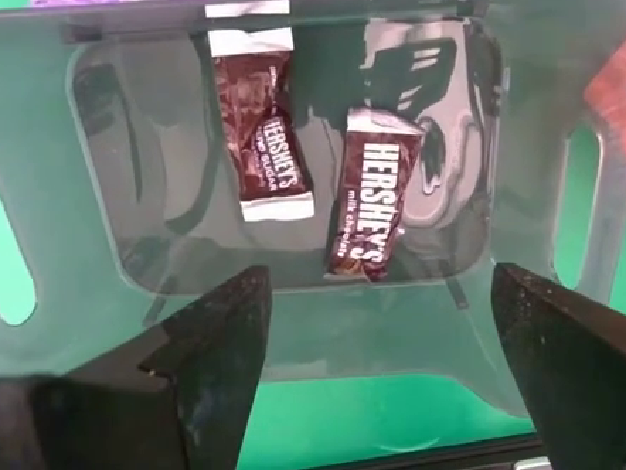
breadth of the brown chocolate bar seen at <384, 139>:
0.027 metres.
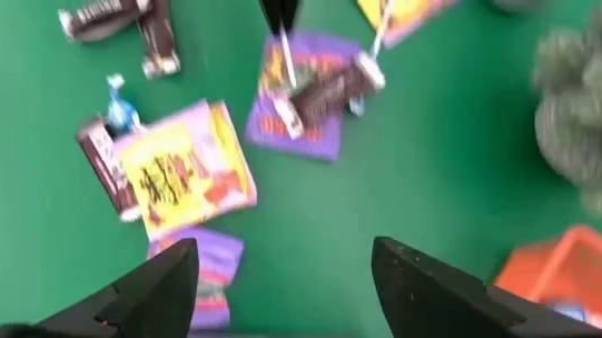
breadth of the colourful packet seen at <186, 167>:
0.084 metres.
